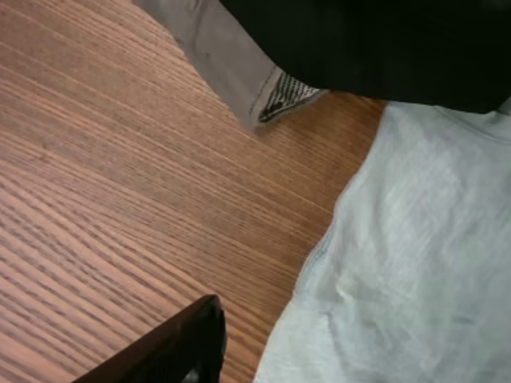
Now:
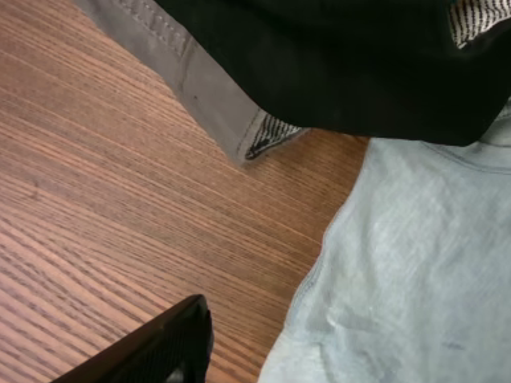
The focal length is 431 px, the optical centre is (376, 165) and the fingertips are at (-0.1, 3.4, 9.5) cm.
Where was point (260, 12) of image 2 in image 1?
out of view
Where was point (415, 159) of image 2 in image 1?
[431, 128]
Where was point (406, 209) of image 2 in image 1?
[421, 180]
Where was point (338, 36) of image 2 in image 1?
out of view
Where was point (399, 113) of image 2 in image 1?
[420, 74]
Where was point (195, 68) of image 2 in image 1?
[208, 23]
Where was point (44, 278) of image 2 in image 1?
[53, 241]
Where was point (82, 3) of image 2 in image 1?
out of view
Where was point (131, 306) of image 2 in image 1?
[140, 271]
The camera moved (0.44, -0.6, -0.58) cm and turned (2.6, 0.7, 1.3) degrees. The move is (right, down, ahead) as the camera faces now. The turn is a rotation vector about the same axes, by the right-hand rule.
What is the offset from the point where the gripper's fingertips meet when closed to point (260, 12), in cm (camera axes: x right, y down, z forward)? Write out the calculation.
Match in image 1: out of view, so can't triangulate
Estimated depth ~ 13.1 cm
Right of the camera = (x - centre x) * depth / focal length = (260 - 376) * 13.1 / 431 = -3.5 cm
Down from the camera = (y - centre y) * depth / focal length = (12 - 165) * 13.1 / 431 = -4.7 cm
Offset = (right, down, depth) - fingertips = (-3.5, -4.7, 13.1) - (-0.1, 3.4, 9.5) = (-3.4, -8.1, 3.6) cm
Would the fingertips close on that exact spot? no
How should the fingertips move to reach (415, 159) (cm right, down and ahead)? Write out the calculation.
Match in image 1: (431, 128)
Lens distortion: small
Without the rotation = (431, 128) rotated by (-2.6, -0.7, -1.3) degrees = (425, 147)
Disparity in y = 147 - 159 = -12 px
Pixels from centre = 147 - 165 = -18 px
Depth = (focal length * move down - pixels from centre * move ahead) / disparity = (431 * (-0.6) - (-18) * (-0.58)) / (-12) = (-258.6 - 10.44) / (-12) = -269.04 / (-12) = 22.4 cm
Right of the camera = (x - centre x) * depth / focal length = (415 - 376) * 22.4 / 431 = 2.0 cm
Down from the camera = (y - centre y) * depth / focal length = (159 - 165) * 22.4 / 431 = -0.3 cm
Offset = (right, down, depth) - fingertips = (2.0, -0.3, 22.4) - (-0.1, 3.4, 9.5) = (2.1, -3.7, 12.9) cm
Would the fingertips close on that exact spot? no
